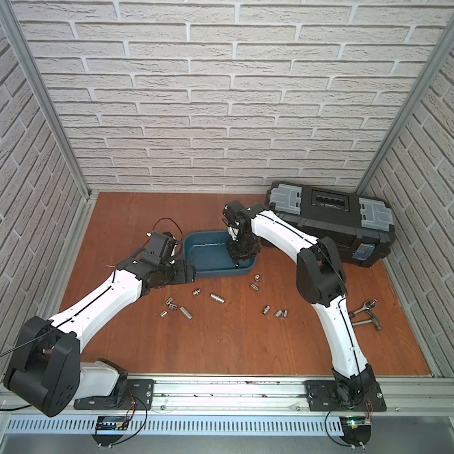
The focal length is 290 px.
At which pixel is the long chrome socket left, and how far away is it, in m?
(184, 311), 0.892 m
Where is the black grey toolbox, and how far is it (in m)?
(354, 220), 0.912 m
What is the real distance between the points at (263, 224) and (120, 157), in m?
0.69
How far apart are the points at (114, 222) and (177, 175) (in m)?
0.32
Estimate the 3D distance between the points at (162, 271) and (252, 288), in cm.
36.6
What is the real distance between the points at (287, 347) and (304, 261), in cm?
38.5
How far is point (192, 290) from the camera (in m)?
0.94
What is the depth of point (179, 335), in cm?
86.1
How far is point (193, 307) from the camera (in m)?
0.92
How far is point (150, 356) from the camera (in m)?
0.82
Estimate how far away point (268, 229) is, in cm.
70.5
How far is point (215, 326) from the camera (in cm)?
87.6
